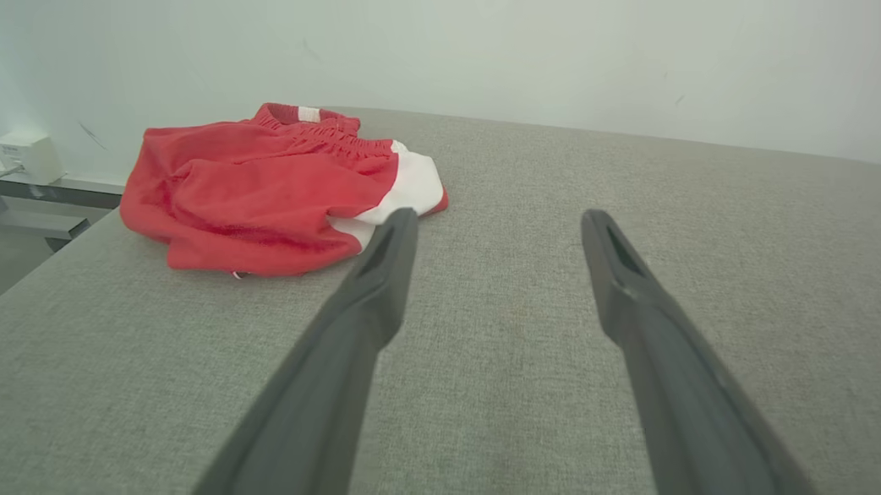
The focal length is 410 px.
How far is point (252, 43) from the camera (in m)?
0.649
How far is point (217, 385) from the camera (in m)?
0.196
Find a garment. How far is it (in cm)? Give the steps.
Position in the image: (264, 193)
Edge pixels: (124, 222), (427, 157)
Span in pixels = sqrt((427 - 124)^2 + (222 - 157)^2) = 310 px
Actual span ≈ 20.7 cm
Depth = focal length * actual span / span in pixels = 410 * 20.7 / 310 = 27.4 cm
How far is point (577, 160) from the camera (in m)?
0.393
